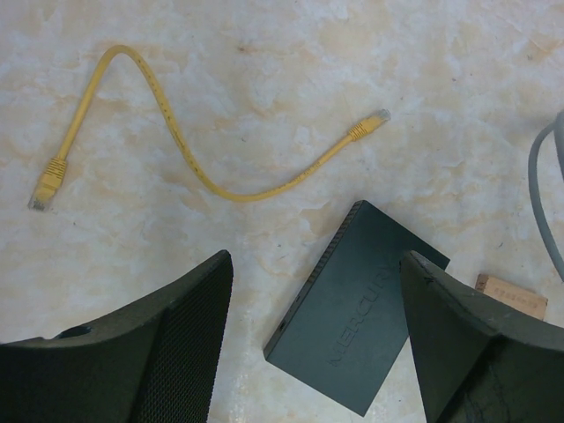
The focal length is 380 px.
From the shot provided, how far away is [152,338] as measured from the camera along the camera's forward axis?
0.256 feet

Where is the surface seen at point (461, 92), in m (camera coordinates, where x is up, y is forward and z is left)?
(0.124, 0.377, -0.185)

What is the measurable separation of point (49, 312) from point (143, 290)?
0.071 meters

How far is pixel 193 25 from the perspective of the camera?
1.131ft

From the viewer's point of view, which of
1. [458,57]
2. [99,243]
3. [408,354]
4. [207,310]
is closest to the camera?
[207,310]

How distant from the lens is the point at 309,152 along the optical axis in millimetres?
351

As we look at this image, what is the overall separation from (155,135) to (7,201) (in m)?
0.123

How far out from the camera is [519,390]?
61 millimetres

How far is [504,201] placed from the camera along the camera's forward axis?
1.232 feet

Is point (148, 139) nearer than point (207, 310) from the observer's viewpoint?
No

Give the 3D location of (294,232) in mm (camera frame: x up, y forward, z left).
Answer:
(-19, 345, -12)

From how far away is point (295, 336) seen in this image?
31.4 cm

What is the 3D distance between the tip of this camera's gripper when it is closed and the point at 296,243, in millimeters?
196

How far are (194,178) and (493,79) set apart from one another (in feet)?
1.060

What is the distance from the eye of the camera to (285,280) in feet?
1.119

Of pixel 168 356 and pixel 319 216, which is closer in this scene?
pixel 168 356

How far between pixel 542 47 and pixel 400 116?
7.70 inches

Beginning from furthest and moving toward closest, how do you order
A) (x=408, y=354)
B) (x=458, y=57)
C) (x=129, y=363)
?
(x=458, y=57)
(x=408, y=354)
(x=129, y=363)

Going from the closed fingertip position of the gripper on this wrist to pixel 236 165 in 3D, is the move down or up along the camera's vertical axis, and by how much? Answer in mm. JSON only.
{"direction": "up", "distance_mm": 60}

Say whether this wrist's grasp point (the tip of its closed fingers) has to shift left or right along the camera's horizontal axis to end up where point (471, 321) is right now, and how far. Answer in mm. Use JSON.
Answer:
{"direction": "right", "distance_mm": 28}

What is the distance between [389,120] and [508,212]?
0.160m

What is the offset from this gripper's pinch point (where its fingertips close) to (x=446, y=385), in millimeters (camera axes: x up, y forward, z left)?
(-26, -54, -29)

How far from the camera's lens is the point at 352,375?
1.045 ft

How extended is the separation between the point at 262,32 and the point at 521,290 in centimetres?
35.3

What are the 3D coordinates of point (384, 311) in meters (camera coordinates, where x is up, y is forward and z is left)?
(-0.087, 0.326, -0.090)

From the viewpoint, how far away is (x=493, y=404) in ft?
0.229

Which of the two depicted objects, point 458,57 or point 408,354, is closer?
point 408,354
